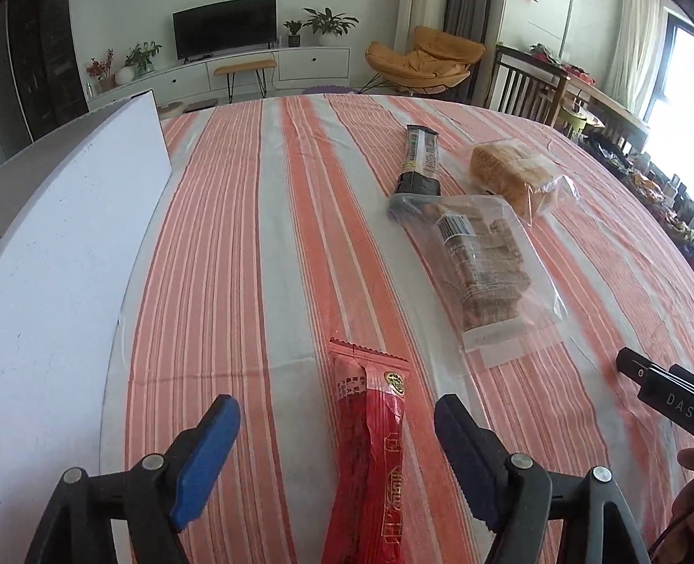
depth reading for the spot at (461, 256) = 17.8 cm
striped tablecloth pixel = (241, 224)
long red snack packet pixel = (366, 474)
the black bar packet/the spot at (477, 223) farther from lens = the black bar packet
